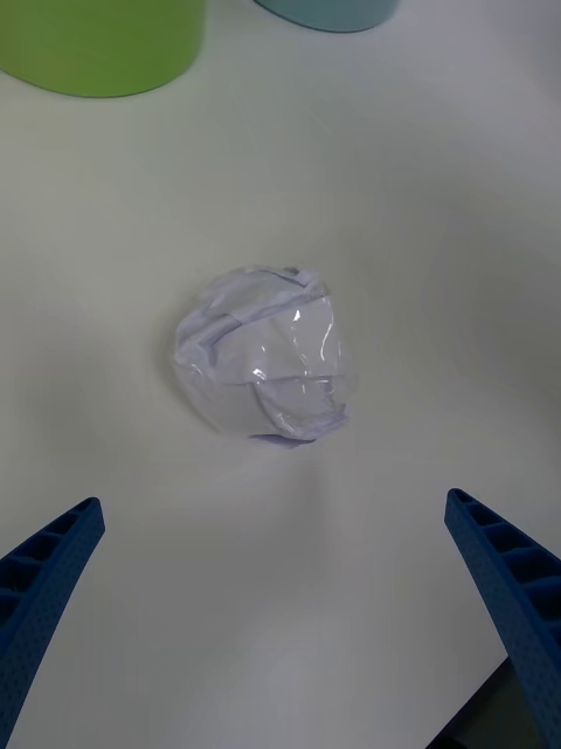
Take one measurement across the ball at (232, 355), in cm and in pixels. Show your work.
Actual size ≈ 6.8 cm
Opposite edges: (172, 355), (344, 355)
Size in the image = 344 − 172 = 172 px
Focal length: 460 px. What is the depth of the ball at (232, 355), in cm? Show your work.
Distance from the camera = focal length × actual size / size in the image = 460 × 6.8 / 172 = 18.2 cm
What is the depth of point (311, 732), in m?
0.198
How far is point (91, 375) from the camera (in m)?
0.219
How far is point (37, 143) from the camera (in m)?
0.251
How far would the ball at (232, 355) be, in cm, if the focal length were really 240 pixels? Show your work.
Distance from the camera = focal length × actual size / size in the image = 240 × 6.8 / 172 = 9.5 cm
